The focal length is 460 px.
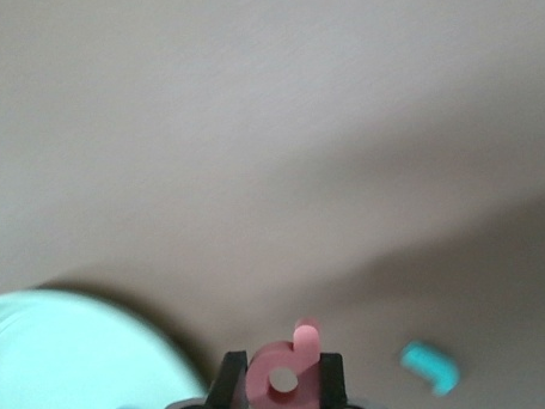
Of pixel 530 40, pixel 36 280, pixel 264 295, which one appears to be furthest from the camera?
pixel 36 280

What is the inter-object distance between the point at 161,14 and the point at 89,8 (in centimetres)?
4.1

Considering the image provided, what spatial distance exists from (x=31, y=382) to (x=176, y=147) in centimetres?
18.8

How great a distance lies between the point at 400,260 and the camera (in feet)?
0.815

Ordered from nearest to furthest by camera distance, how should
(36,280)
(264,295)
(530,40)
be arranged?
(530,40)
(264,295)
(36,280)

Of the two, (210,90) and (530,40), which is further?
(210,90)

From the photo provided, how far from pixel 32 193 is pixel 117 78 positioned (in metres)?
0.090

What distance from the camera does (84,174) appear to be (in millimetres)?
277

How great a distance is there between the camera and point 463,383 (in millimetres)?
257

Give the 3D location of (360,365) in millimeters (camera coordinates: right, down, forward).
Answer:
(52, 94, 268)

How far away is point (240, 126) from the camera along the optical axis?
0.251 metres

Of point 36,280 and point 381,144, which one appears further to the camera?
point 36,280

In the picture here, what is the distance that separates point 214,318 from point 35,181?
0.439 feet

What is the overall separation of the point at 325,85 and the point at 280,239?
87mm

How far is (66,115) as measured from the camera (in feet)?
0.889

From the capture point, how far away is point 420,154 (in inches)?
9.20

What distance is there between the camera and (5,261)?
0.993 ft

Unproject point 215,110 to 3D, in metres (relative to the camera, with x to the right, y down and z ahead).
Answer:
(-0.030, -0.050, 0.252)

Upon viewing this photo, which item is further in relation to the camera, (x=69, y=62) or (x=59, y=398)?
(x=59, y=398)

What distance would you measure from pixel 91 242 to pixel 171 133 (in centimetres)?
8.5

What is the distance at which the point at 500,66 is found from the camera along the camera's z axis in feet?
0.709

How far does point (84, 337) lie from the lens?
297 millimetres

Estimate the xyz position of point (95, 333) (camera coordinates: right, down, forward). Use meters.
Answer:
(-0.109, 0.079, 0.294)
